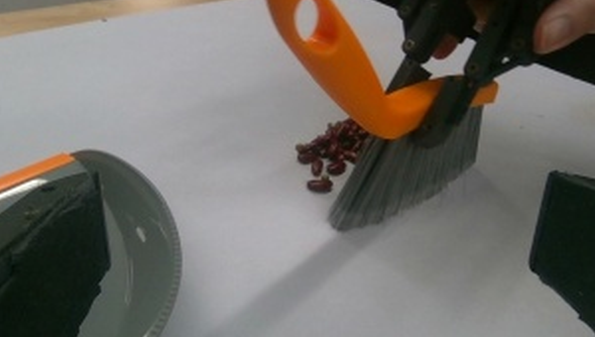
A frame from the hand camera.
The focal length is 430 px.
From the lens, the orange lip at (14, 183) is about twenty-two centimetres away.
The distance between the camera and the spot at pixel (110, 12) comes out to forty-seven centimetres.
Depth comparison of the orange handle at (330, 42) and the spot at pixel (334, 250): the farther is the spot at pixel (334, 250).
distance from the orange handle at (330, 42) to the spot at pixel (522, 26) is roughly eleven centimetres
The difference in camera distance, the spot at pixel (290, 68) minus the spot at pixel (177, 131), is twelve centimetres.
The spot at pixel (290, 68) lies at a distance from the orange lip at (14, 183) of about twenty-six centimetres.
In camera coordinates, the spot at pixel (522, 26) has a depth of twenty-one centimetres.
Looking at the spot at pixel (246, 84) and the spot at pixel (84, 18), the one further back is the spot at pixel (84, 18).
